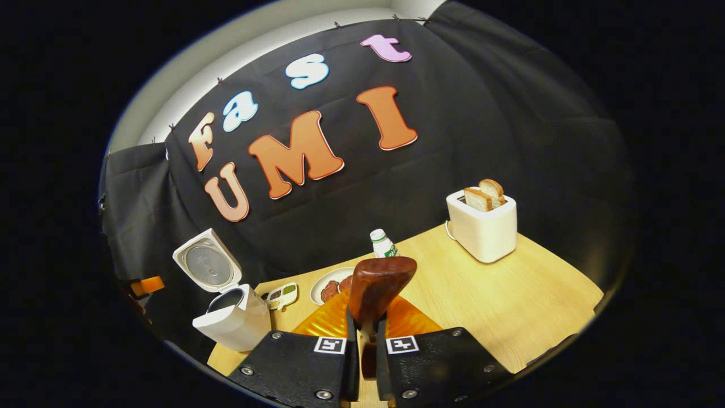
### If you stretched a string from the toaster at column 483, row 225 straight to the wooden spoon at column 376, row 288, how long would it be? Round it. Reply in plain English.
The segment joining the toaster at column 483, row 225 and the wooden spoon at column 376, row 288 has a length of 0.33 m.

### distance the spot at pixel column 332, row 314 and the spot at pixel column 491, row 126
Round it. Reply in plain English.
A string stretched from the spot at pixel column 332, row 314 to the spot at pixel column 491, row 126 would measure 0.87 m.

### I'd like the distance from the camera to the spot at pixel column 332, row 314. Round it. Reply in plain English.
The depth at the spot at pixel column 332, row 314 is 0.09 m.

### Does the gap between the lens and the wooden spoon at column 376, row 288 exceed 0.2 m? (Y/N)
N.

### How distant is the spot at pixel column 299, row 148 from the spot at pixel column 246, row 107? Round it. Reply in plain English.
Between the spot at pixel column 246, row 107 and the spot at pixel column 299, row 148, the distance is 0.40 m.

